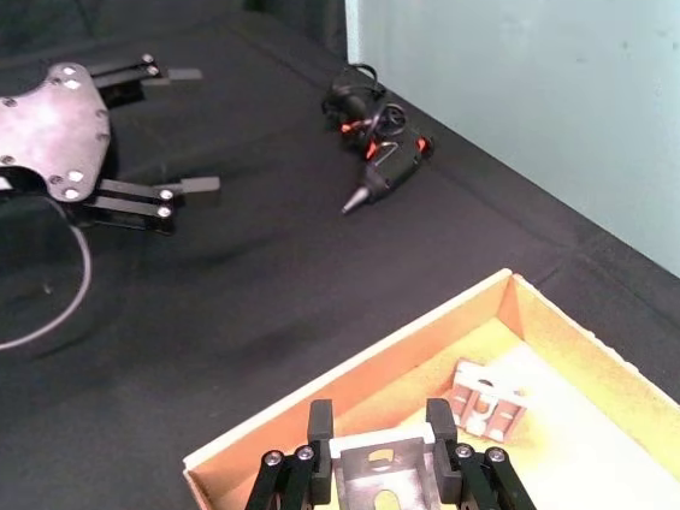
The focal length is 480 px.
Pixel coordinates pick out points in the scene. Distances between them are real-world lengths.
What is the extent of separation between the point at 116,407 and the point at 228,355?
0.213 feet

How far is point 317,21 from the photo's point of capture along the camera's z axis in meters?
0.882

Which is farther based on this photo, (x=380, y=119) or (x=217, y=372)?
(x=380, y=119)

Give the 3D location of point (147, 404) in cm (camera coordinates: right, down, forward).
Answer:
(-10.5, 8.2, 25.9)

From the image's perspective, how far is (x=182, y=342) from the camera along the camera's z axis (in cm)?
28.7

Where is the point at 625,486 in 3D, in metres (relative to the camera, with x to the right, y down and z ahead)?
(0.141, 0.115, 0.232)

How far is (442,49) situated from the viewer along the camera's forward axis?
815mm

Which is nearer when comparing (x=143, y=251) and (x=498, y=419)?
(x=498, y=419)

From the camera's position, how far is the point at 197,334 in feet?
0.955

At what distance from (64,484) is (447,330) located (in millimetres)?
211

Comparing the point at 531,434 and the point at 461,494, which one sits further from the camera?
the point at 531,434

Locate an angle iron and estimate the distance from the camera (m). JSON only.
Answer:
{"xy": [379, 468], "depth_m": 0.150}

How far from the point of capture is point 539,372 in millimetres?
275

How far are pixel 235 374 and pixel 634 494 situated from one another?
21.5 cm

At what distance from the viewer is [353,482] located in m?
0.150

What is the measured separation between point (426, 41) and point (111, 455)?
0.817 m

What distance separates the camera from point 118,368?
274mm

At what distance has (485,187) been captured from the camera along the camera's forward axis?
0.399 m
